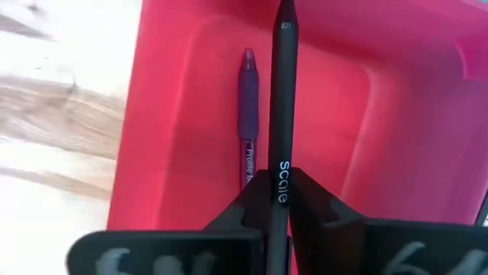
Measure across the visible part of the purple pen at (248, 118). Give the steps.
Real size: about 1.1 cm
Endpoints: (238, 118), (258, 118)
Size in pixels = 258 - 238 = 20 px
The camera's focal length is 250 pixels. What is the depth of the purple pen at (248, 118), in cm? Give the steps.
Distance from the camera = focal length * real size / size in pixels = 250 * 1.1 / 20 = 13.8 cm
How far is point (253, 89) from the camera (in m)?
0.141
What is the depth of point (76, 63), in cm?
12.5
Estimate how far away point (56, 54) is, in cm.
12.3
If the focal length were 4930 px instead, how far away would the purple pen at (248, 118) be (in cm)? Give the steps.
Distance from the camera = focal length * real size / size in pixels = 4930 * 1.1 / 20 = 271.1 cm
